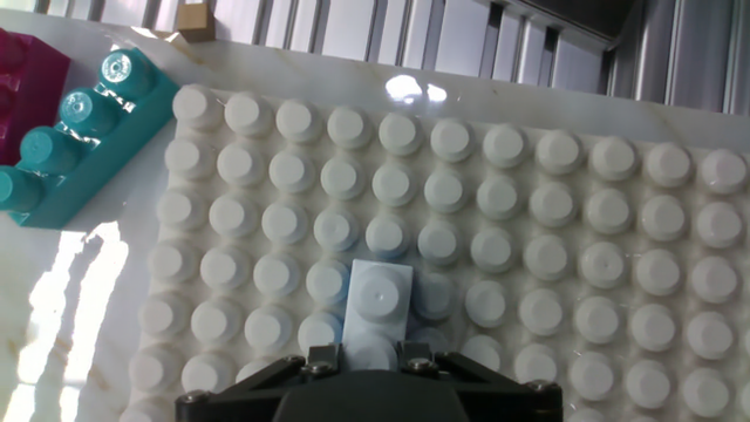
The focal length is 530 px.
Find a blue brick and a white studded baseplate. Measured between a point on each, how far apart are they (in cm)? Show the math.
Blue brick: pixel (115, 115), depth ≈ 31.7 cm
White studded baseplate: pixel (566, 233), depth ≈ 31.6 cm
Difference across the image ≈ 27.8 cm
Depth difference = 31.7 − 31.6 = 0.1 cm
Total distance = √(difference across the image² + depth difference²) = √(27.8² + 0.1²) = 27.8 cm
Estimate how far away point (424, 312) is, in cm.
31.0
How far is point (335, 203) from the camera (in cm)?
32.0
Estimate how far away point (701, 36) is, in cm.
36.3
